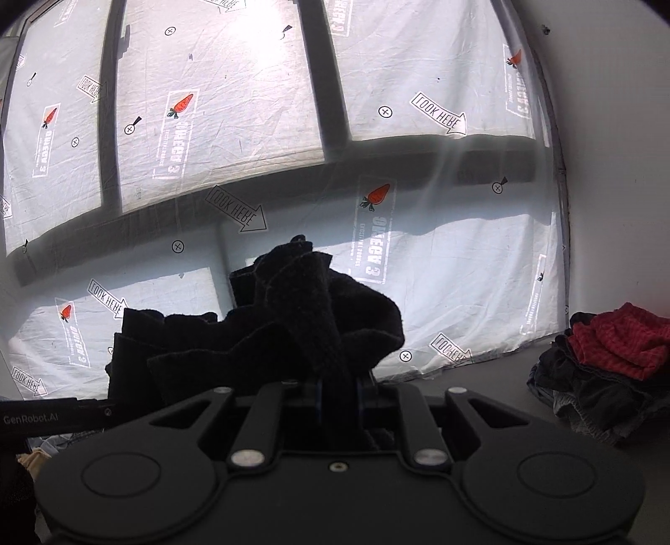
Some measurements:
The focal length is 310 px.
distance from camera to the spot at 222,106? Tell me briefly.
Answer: The z-distance from the camera to the spot at 222,106 is 55.5 cm.
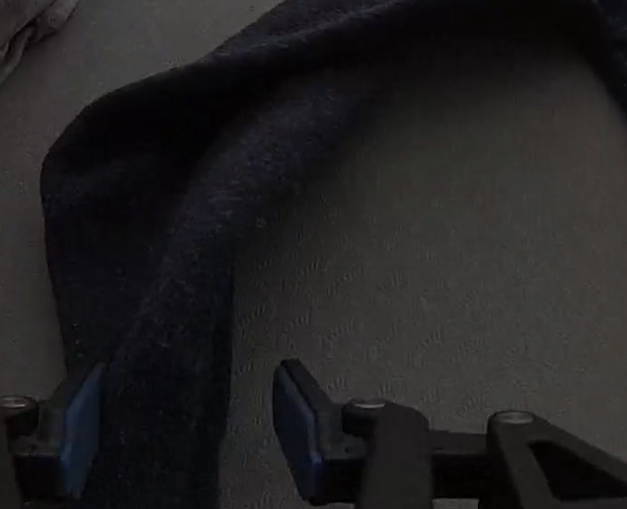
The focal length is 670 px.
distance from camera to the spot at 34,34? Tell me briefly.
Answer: The z-distance from the camera to the spot at 34,34 is 27.2 cm.
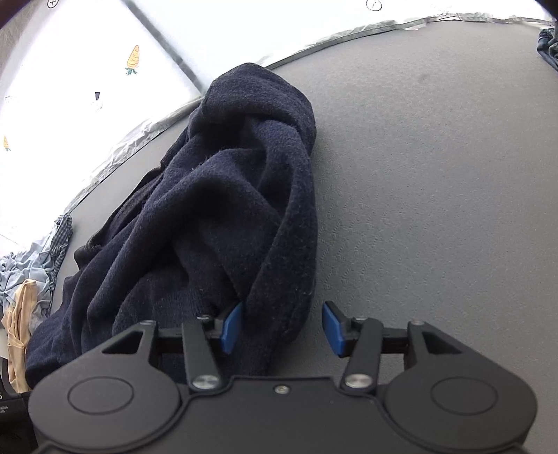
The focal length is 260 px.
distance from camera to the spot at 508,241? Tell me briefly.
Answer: The z-distance from the camera to the spot at 508,241 is 13.5 cm.
